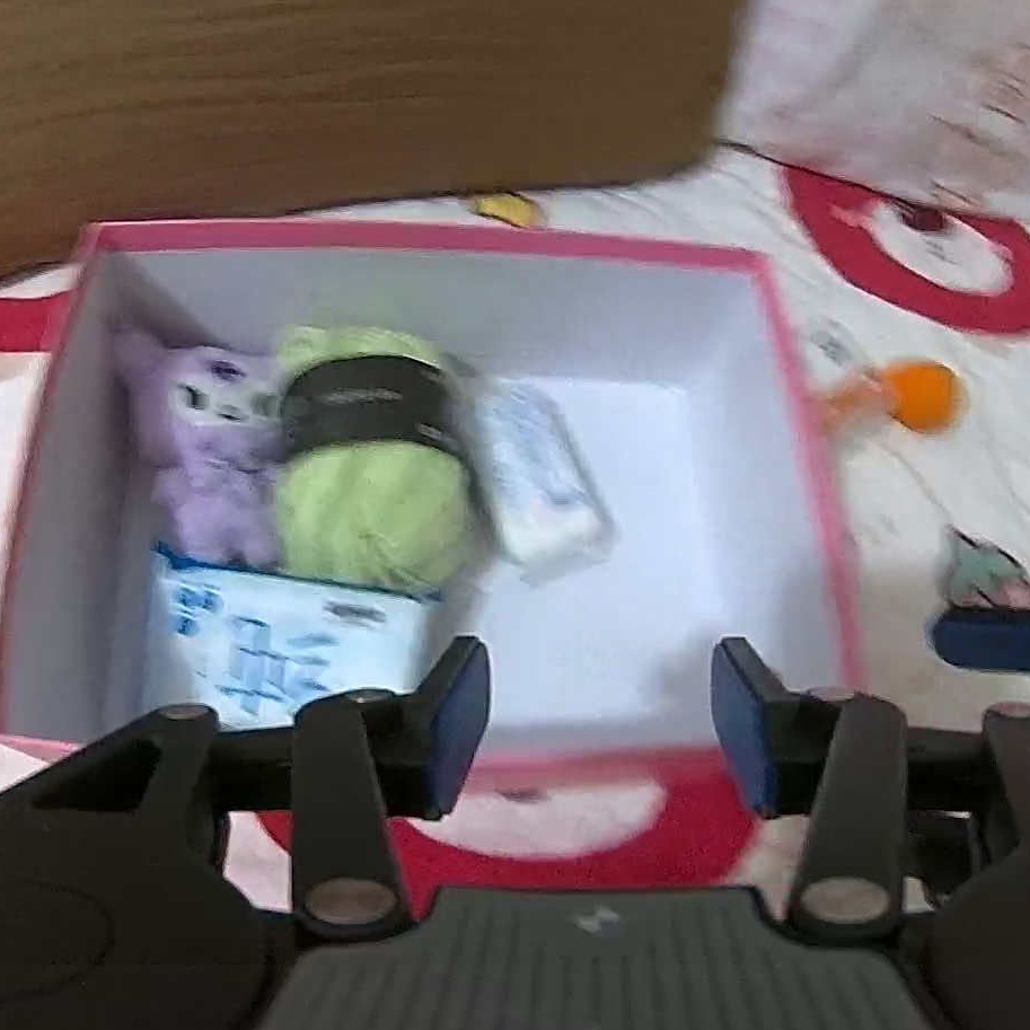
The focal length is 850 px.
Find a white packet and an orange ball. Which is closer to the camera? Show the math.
White packet: at (545, 476), depth ≈ 38.2 cm
Orange ball: at (917, 392), depth ≈ 45.1 cm
Depths: 38.2 < 45.1
Answer: white packet
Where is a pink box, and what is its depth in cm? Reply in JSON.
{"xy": [415, 296], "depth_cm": 35.9}
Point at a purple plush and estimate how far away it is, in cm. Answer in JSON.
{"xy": [207, 442], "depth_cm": 33.1}
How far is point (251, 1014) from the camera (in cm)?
4.7
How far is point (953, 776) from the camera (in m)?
0.09
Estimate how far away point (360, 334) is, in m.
0.35
